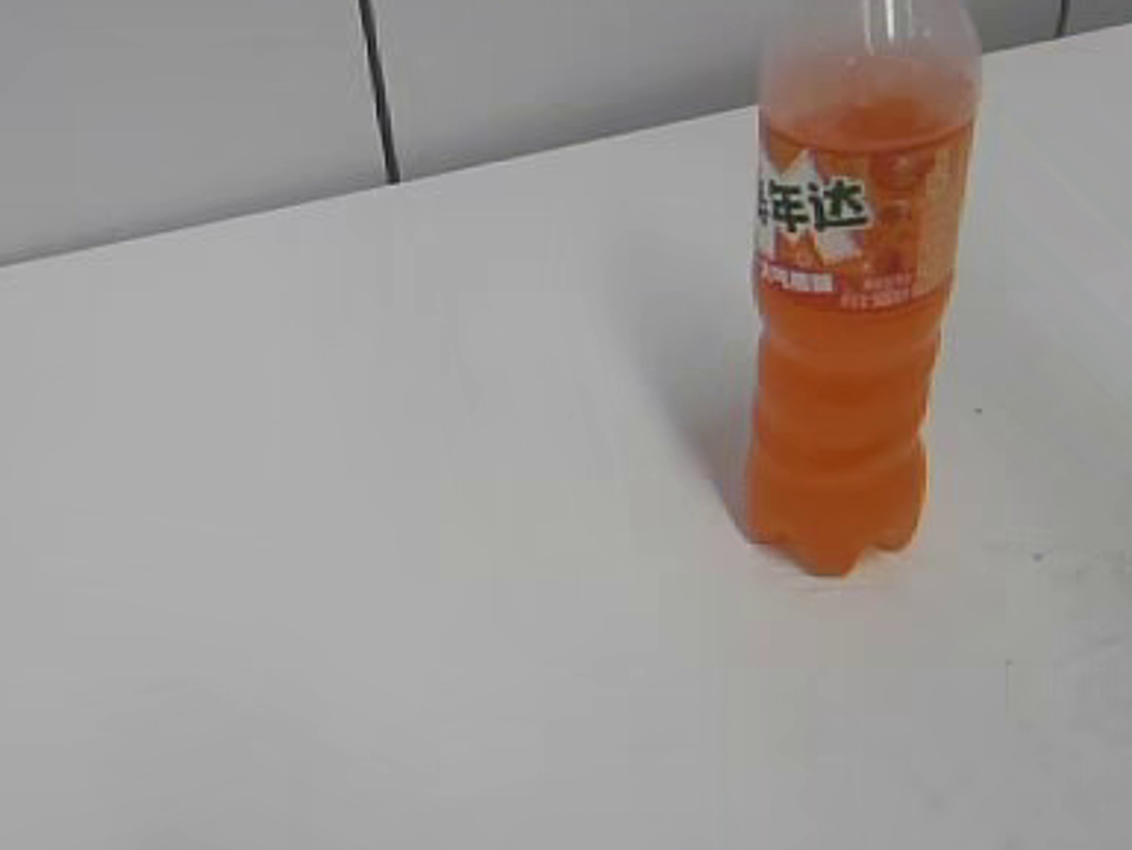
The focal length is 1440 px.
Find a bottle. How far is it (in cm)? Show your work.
Pixel: (874, 63)
Endpoints: (758, 239), (954, 248)
Span in pixels = √((954 - 758)² + (248 - 239)²) = 196 px
True span ≈ 5.8 cm
Distance from the camera = focal length · true span / span in pixels = 1440 · 5.8 / 196 = 42.6 cm
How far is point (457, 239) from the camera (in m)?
0.719
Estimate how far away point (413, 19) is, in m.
0.715
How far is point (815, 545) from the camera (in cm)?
51.1
